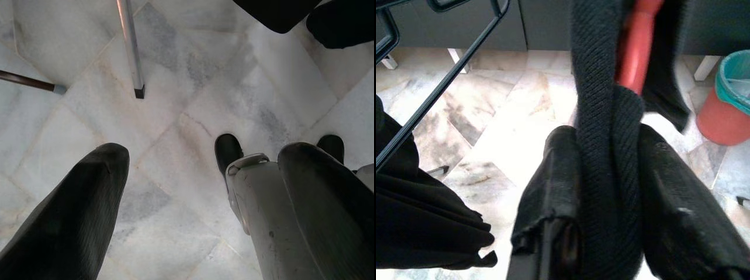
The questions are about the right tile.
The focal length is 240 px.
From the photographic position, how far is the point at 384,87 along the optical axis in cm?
115.4

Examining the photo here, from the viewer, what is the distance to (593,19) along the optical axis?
0.071m

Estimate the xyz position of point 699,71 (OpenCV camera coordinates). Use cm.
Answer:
(59.2, -29.0, 103.0)

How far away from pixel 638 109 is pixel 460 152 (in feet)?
3.248

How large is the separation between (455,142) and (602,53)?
40.18 inches

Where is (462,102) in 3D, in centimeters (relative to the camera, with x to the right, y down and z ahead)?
(-47.5, -15.9, 108.9)

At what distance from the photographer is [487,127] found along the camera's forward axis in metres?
1.014

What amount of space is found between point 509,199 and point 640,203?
0.842 m

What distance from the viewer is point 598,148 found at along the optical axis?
70mm

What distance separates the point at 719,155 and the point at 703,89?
33.3 centimetres

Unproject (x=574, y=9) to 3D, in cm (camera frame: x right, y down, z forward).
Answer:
(0.3, -4.0, 7.4)

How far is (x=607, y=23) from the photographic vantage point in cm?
7.1

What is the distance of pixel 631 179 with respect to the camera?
0.067m

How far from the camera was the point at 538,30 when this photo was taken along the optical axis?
0.821m

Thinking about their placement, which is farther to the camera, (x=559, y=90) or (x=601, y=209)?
(x=559, y=90)

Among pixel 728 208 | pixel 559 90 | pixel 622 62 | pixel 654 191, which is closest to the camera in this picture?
pixel 654 191

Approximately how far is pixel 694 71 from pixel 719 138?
0.410 metres

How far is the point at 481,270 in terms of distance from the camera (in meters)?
0.738

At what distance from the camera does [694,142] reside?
0.937 meters

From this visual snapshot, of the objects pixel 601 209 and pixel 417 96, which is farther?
pixel 417 96

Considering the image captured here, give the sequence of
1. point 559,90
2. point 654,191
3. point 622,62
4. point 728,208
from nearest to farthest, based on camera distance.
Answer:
point 654,191
point 622,62
point 728,208
point 559,90

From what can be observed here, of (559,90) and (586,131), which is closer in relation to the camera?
(586,131)

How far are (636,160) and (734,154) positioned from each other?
1052 millimetres
